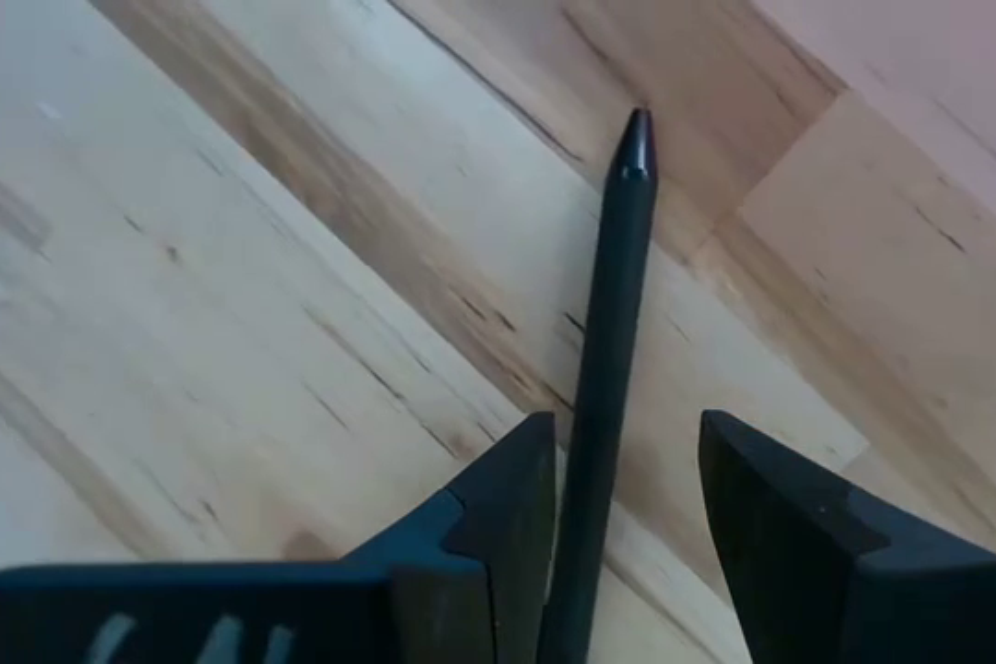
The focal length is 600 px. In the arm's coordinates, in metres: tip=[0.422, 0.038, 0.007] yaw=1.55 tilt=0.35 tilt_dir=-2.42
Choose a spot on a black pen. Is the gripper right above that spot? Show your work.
Black pen: at (604, 351)
Going straight down, the gripper lands at: (645, 418)
Offset right in the image ≈ -0.007 m
Offset up in the image ≈ 0.014 m
Image right, in the arm's axes = (cos(yaw), sin(yaw)) = (cos(1.55), sin(1.55)) = (0.021, 1.000)
Image up, in the arm's axes = (-sin(yaw), cos(yaw)) = (-1.000, 0.021)
Move = offset right × image right + offset up × image up = -0.007 × (0.021, 1.000) + 0.014 × (-1.000, 0.021) = (-0.014, -0.007) m
Target = tip + move = (0.422, 0.038) + (-0.014, -0.007) = (0.408, 0.031) m
Length of the move = √((-0.014)² + (-0.007)²) = 0.016 m
Lined up (within 0.02 m)? 0.016 < 0.02, so yes
